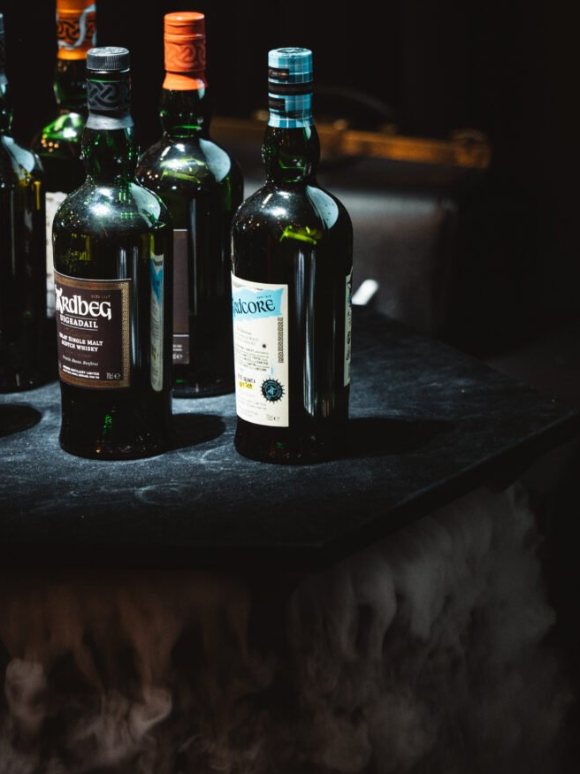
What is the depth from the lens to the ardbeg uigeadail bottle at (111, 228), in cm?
110.6
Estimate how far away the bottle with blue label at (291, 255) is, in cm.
110.3
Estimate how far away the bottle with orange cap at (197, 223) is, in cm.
123.9
